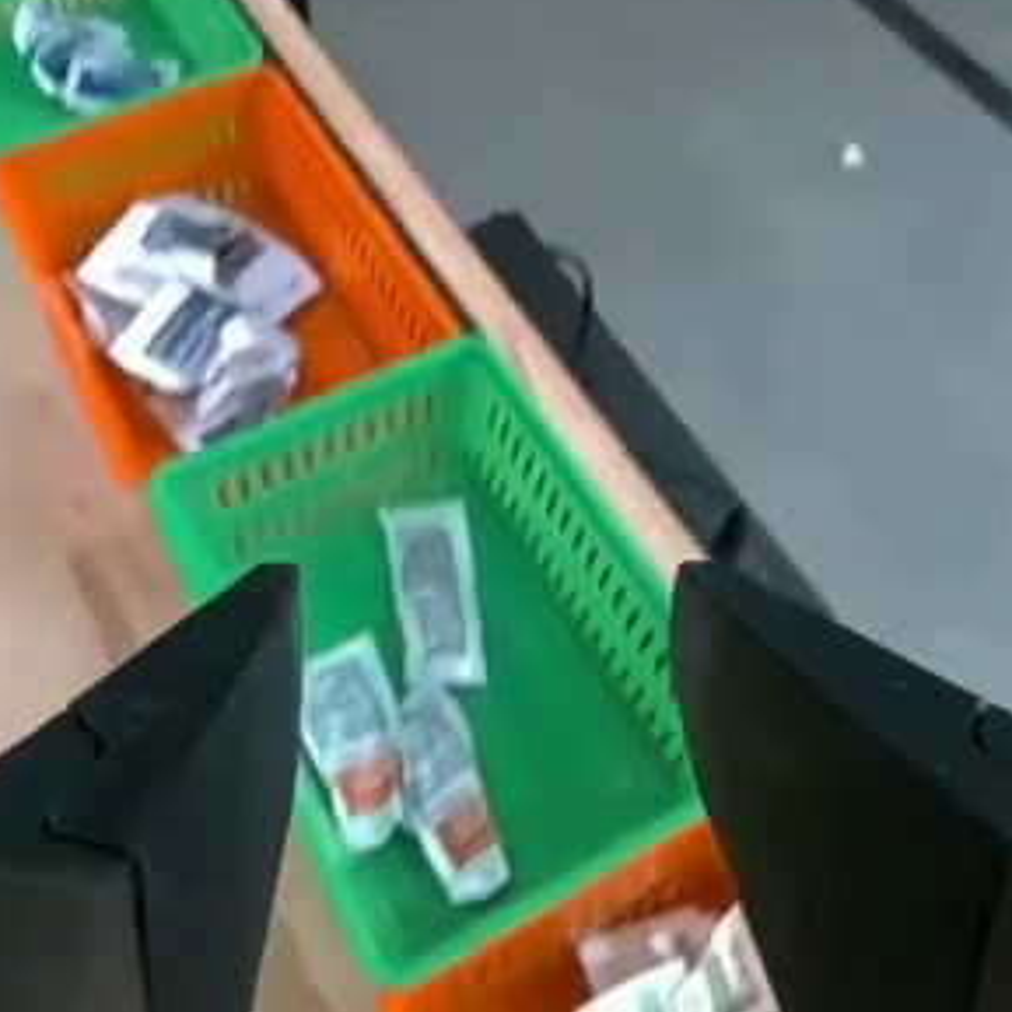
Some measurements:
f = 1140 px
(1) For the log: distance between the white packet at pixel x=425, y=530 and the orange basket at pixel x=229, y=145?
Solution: roughly 6.8 in
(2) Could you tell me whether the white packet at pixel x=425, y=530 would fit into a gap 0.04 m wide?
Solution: yep
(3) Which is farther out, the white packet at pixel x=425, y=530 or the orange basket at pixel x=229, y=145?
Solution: the orange basket
